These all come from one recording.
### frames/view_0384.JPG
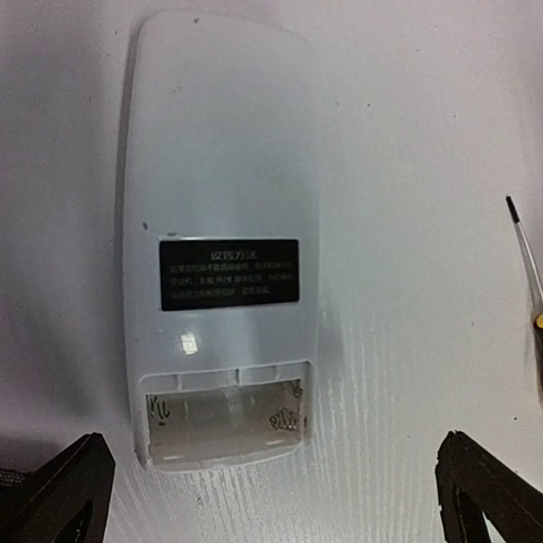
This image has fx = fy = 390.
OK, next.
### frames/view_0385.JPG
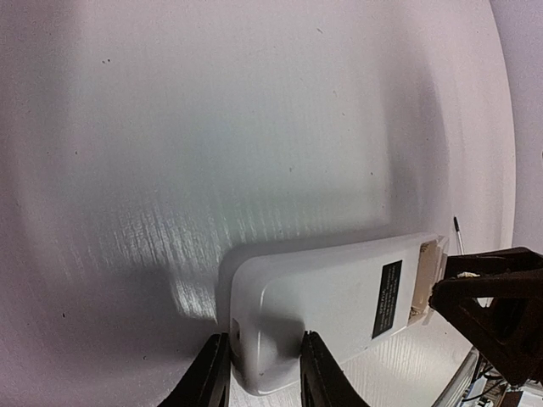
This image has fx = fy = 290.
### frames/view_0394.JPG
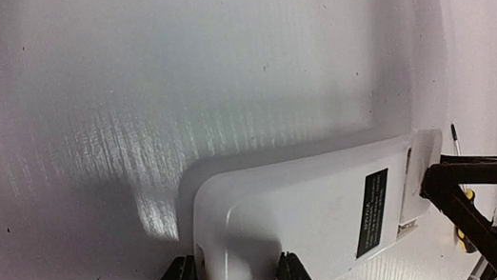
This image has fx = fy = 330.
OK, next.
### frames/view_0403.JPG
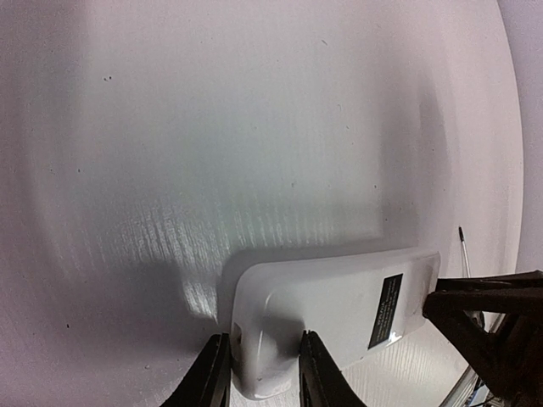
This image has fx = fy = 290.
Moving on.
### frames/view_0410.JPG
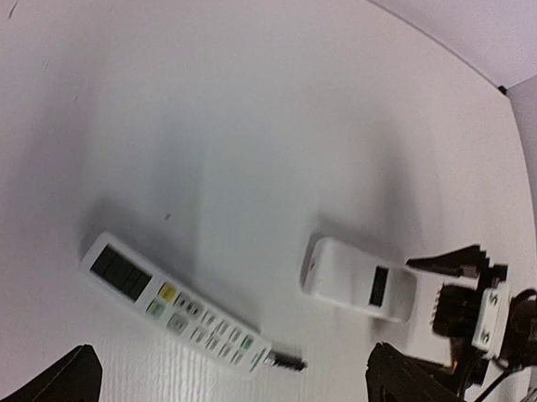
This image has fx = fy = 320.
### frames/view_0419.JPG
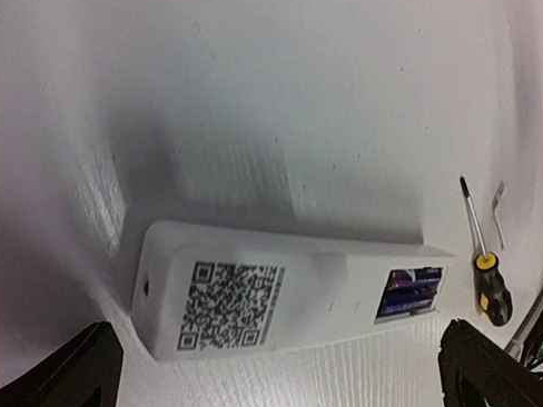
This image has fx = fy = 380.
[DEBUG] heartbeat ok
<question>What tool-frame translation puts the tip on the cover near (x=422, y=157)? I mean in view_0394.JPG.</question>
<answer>9.2 cm to the right, 0.4 cm up and 5.4 cm forward.</answer>
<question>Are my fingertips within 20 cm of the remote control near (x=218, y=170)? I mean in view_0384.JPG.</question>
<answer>Yes.</answer>
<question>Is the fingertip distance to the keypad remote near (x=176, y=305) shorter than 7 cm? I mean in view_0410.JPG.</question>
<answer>No.</answer>
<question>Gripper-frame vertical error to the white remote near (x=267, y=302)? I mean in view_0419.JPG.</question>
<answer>0.6 cm up.</answer>
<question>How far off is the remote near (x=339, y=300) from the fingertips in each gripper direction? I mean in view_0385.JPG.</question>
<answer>2.9 cm to the right, 0.9 cm up and 1.4 cm forward.</answer>
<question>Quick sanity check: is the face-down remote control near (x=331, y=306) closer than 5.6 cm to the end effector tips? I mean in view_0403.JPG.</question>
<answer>Yes.</answer>
